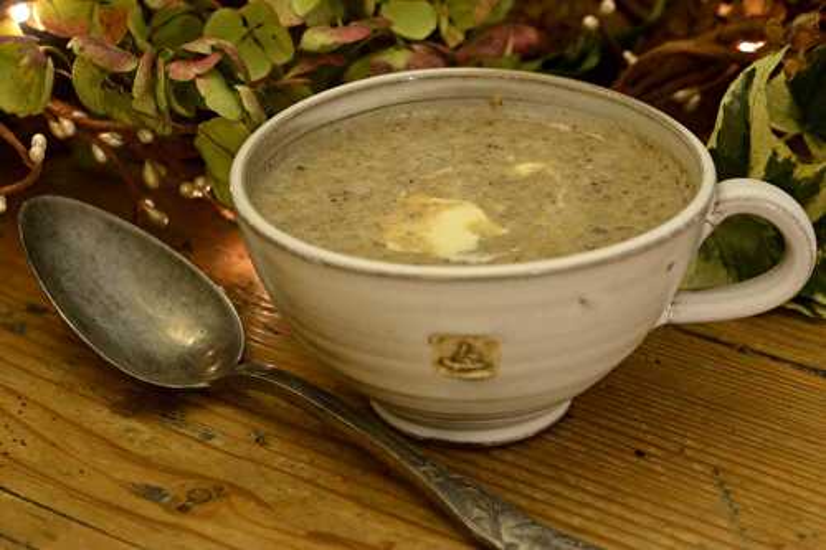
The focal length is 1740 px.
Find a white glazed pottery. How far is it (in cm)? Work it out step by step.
Position in the image: (504, 308)
Edges: (266, 283), (811, 263)
Apparent span = √((811 − 266)² + (283 − 263)²) = 545 px
Real span ≈ 13.3 cm
Distance from the camera = focal length × real span ÷ apparent span = 1740 × 13.3 ÷ 545 = 42.5 cm
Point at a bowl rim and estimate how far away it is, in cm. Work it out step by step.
Position in the image: (465, 270)
Edges: (230, 190), (716, 180)
Apparent span = √((716 − 230)² + (190 − 180)²) = 486 px
Real span ≈ 11.6 cm
Distance from the camera = focal length × real span ÷ apparent span = 1740 × 11.6 ÷ 486 = 41.5 cm
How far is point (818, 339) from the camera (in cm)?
51.5
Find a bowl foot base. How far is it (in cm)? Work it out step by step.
Position in the image: (471, 426)
Edges: (375, 412), (564, 415)
Apparent span = √((564 − 375)² + (415 − 412)²) = 189 px
Real span ≈ 5.0 cm
Distance from the camera = focal length × real span ÷ apparent span = 1740 × 5.0 ÷ 189 = 46.0 cm
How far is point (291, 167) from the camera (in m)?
0.477
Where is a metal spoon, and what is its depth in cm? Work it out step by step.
Position in the image: (212, 341)
Edges: (23, 227), (583, 544)
Apparent span = √((583 − 23)² + (544 − 227)²) = 643 px
Real span ≈ 18.5 cm
Distance from the camera = focal length × real span ÷ apparent span = 1740 × 18.5 ÷ 643 = 50.1 cm
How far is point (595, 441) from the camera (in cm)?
46.8
